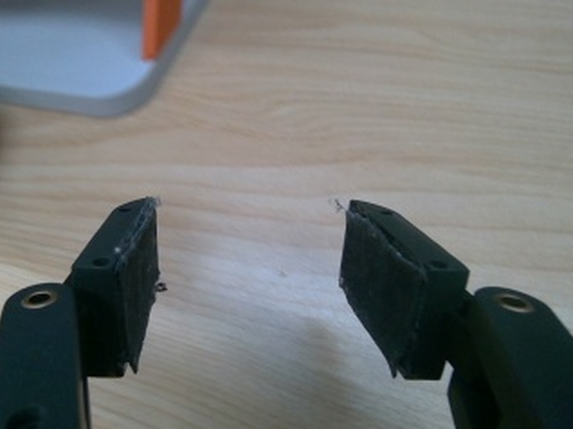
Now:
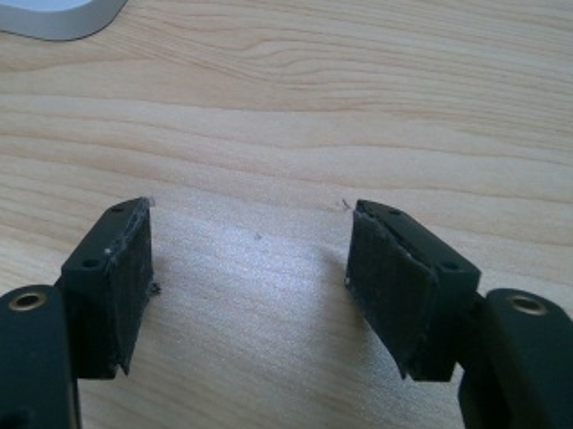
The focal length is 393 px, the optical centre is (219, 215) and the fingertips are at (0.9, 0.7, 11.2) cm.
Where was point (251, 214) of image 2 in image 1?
[276, 256]
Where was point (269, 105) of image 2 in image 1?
[287, 160]
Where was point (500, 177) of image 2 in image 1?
[494, 212]
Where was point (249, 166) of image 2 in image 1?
[272, 215]
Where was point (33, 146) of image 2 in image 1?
[95, 207]
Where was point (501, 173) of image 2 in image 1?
[496, 208]
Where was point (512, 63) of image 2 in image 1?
[503, 108]
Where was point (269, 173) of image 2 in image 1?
[289, 220]
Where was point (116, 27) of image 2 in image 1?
[156, 102]
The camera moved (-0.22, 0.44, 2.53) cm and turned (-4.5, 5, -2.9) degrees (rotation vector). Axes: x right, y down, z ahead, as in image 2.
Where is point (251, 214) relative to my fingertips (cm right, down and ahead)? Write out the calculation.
In image 1: (276, 256)
Lens distortion: small
With the camera's turn undone = (276, 256) rotated by (4.5, -5, 2.9) degrees = (240, 227)
Shift in y = 227 - 214 = 13 px
Pixels from centre = 227 - 215 = 12 px
Depth = (focal length * move down - pixels from centre * move ahead) / shift = (393 * 0.44 - 12 * 2.53) / 13 = (172.92 - 30.36) / 13 = 142.56 / 13 = 11.0 cm
Right of the camera = (x - centre x) * depth / focal length = (251 - 219) * 11.0 / 393 = 0.9 cm
Down from the camera = (y - centre y) * depth / focal length = (214 - 215) * 11.0 / 393 = 0.0 cm
From the fingertips = (right, down, depth) - fingertips = (0.9, 0.0, 11.0) - (0.9, 0.7, 11.2) = (0.0, -0.7, -0.2) cm
Would closing now pinch that exact spot? yes
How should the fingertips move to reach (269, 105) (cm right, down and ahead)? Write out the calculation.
In image 1: (287, 160)
Lens distortion: small
With the camera's turn undone = (287, 160) rotated by (4.5, -5, 2.9) degrees = (256, 132)
Shift in y = 132 - 105 = 27 px
Pixels from centre = 132 - 215 = -83 px
Depth = (focal length * move down - pixels from centre * move ahead) / shift = (393 * 0.44 - (-83) * 2.53) / 27 = (172.92 - (-209.99)) / 27 = 382.91 / 27 = 14.2 cm
Right of the camera = (x - centre x) * depth / focal length = (269 - 219) * 14.2 / 393 = 1.8 cm
Down from the camera = (y - centre y) * depth / focal length = (105 - 215) * 14.2 / 393 = -4.0 cm
From the fingertips = (right, down, depth) - fingertips = (1.8, -4.0, 14.2) - (0.9, 0.7, 11.2) = (0.9, -4.7, 3.0) cm
Would closing now pinch that exact spot? no
